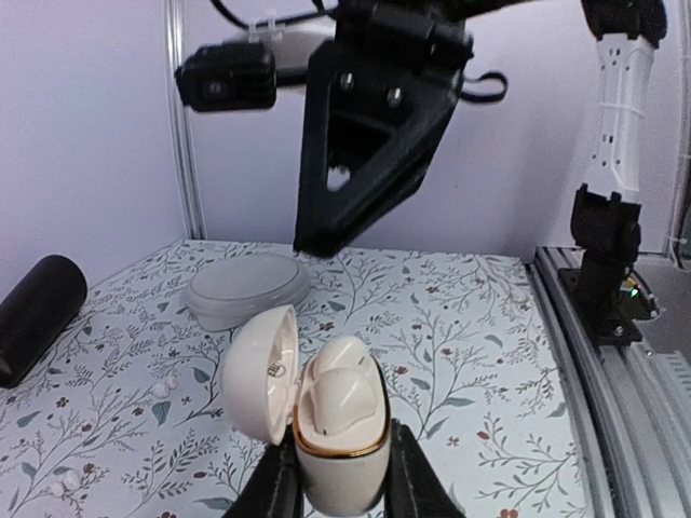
Compare the aluminium rail at pixel (x=604, y=356) with the shallow grey dish at pixel (x=245, y=289): which one is closer to the camera? the aluminium rail
what is distance of the charging case at pixel (x=338, y=453) to the camera
Answer in metres. about 0.068 meters
I need to know: is the point at (x=195, y=210) nearer the camera than the point at (x=329, y=110) is? no
How far into the scene is the point at (x=225, y=96), counting from the camera? Answer in metres. about 0.182 meters
